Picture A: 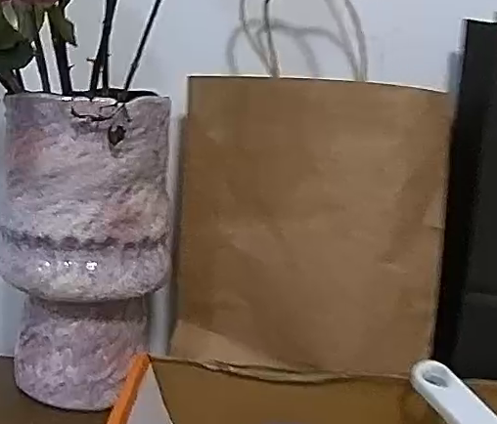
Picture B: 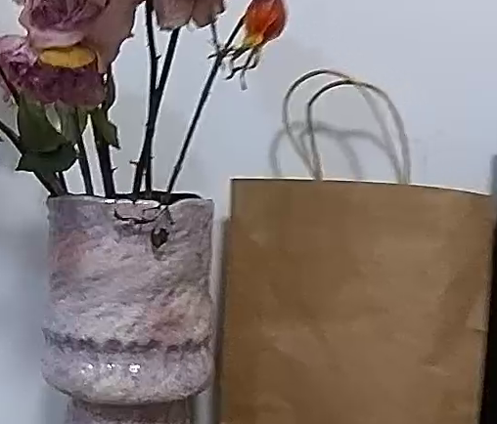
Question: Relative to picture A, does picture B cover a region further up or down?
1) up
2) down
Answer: 1

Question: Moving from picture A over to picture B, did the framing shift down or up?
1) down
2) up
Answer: 2

